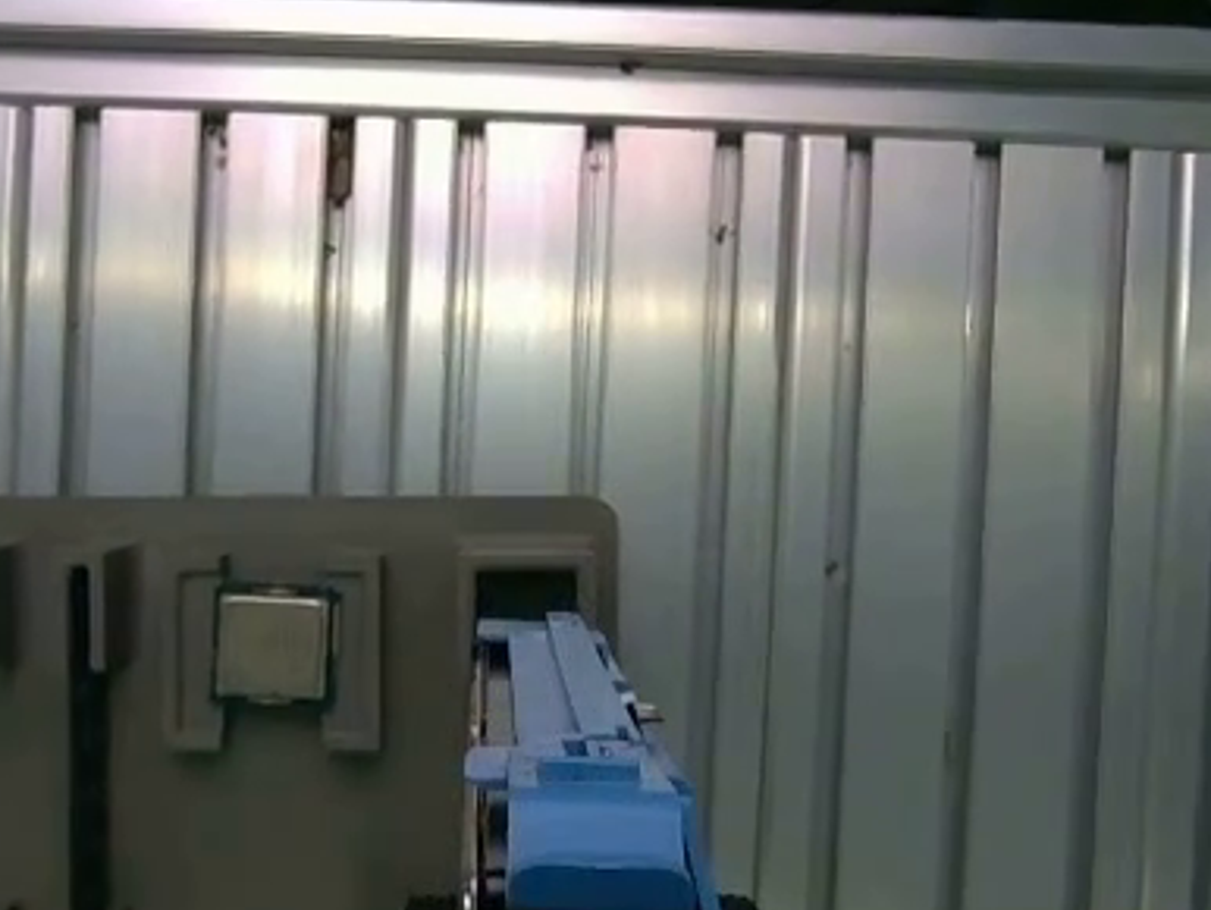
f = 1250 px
Hey, how wide's the small square silver processor chip?
Answer:
1.3 inches
